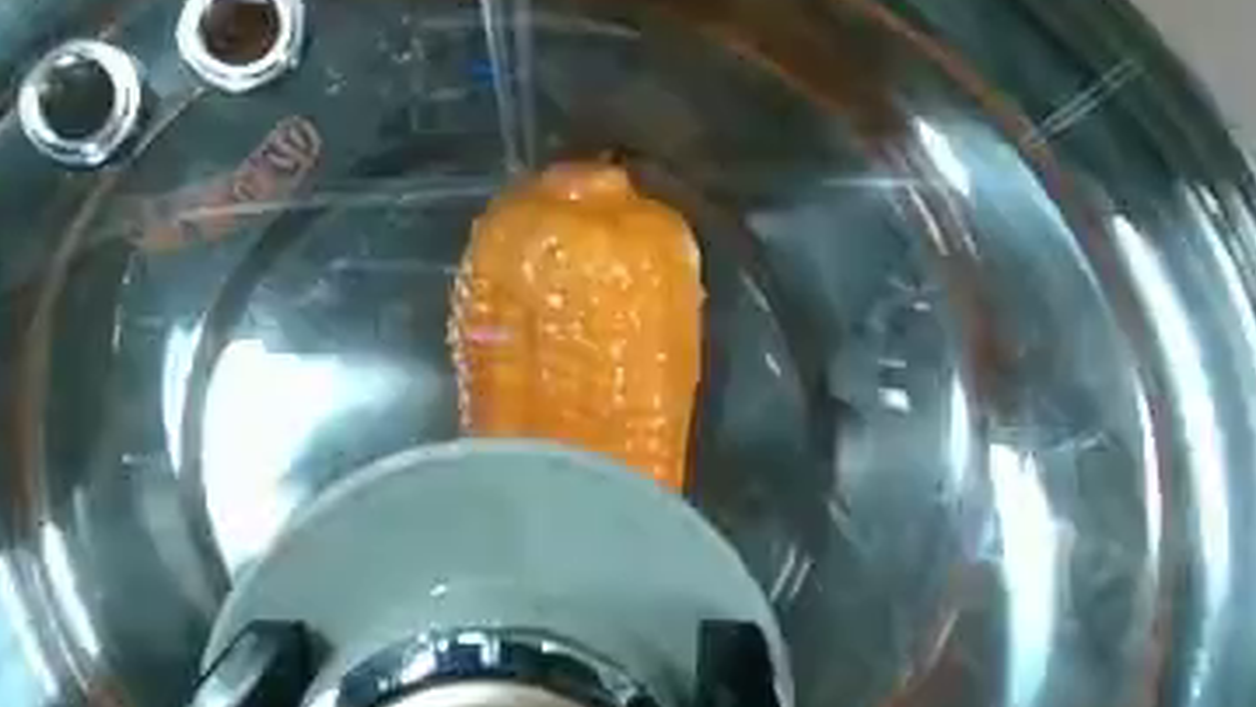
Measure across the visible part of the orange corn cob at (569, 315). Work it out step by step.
Actual size ≈ 4.9 cm
Opposite edges: (448, 303), (702, 330)
Size in the image = sqrt((702 - 448)^2 + (330 - 303)^2) = 255 px
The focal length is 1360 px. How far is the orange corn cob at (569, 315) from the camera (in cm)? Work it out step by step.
Distance from the camera = focal length * actual size / size in the image = 1360 * 4.9 / 255 = 26.1 cm
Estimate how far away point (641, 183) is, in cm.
27.1
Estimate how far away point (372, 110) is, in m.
0.26
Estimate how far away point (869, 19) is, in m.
0.22
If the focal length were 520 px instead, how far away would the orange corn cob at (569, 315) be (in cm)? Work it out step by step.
Distance from the camera = focal length * actual size / size in the image = 520 * 4.9 / 255 = 10.0 cm
